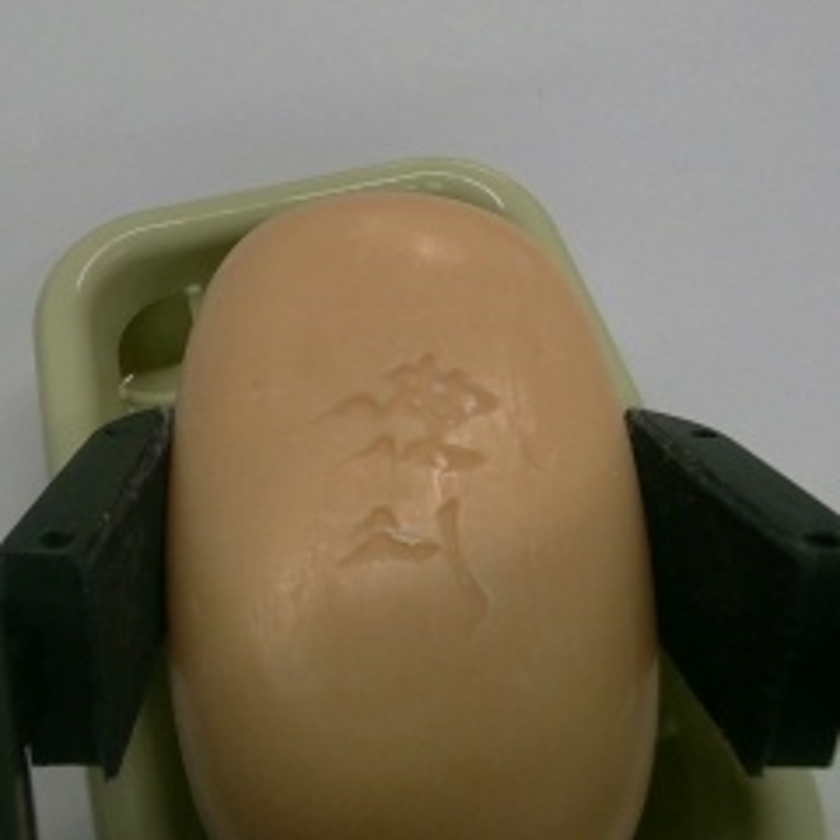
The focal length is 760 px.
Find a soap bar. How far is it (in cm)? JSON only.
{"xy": [411, 656], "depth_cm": 7.2}
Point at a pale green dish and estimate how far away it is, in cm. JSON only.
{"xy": [124, 292], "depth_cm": 12.4}
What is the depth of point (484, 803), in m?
0.070
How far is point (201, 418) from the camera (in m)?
0.086
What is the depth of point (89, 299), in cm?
11.9
